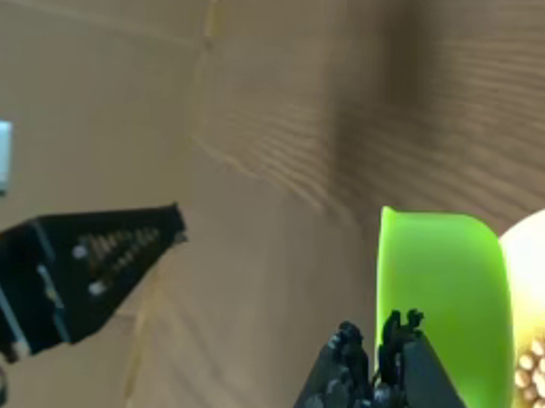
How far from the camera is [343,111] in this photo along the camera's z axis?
54.7 cm

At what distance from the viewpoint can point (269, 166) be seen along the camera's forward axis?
0.673 m

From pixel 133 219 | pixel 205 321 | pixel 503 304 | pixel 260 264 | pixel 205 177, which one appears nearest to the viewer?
pixel 503 304

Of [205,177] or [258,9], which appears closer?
[258,9]

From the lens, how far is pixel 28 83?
88.3cm

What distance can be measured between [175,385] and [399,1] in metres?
0.530

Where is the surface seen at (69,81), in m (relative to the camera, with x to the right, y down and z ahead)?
(-0.253, -0.156, 0.897)

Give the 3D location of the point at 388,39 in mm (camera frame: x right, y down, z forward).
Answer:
(86, -122, 498)

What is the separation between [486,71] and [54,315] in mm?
273

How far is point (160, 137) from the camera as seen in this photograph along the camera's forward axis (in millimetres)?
953

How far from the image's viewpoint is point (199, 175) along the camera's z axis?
34.87 inches

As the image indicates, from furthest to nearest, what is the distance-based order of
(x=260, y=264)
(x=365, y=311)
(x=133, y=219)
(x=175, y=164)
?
1. (x=175, y=164)
2. (x=260, y=264)
3. (x=365, y=311)
4. (x=133, y=219)

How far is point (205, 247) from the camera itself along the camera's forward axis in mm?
813

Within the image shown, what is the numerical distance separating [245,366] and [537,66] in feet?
1.339

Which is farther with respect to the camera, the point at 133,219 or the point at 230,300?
the point at 230,300

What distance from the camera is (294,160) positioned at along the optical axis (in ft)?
2.036

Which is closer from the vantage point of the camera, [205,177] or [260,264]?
[260,264]

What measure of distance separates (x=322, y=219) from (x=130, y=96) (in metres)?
0.463

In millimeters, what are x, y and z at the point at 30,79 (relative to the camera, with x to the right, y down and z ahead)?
(-295, -156, 883)

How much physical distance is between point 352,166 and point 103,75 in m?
0.495

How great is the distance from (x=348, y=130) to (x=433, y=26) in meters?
0.117

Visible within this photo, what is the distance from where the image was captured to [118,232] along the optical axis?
0.395m

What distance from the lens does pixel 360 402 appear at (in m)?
0.075
